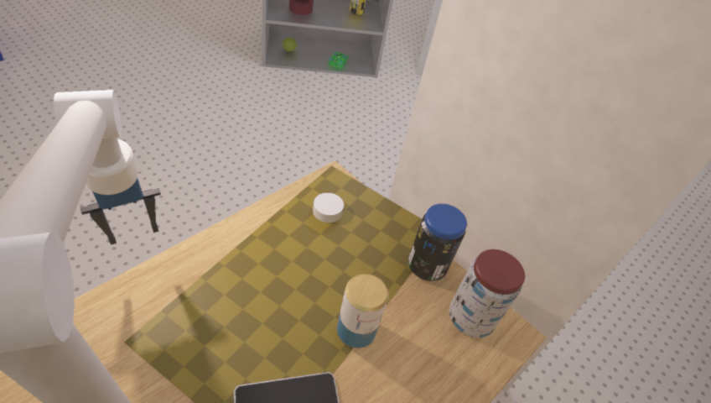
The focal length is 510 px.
depth reading for the spot at <373, 278>	77.3 cm
camera-to-can at pixel <361, 310> distance	73.7 cm
distance between the cap at pixel <328, 207> and the can at pixel <361, 310>	30.1 cm
measured depth of the jar at pixel <486, 292>	77.7 cm
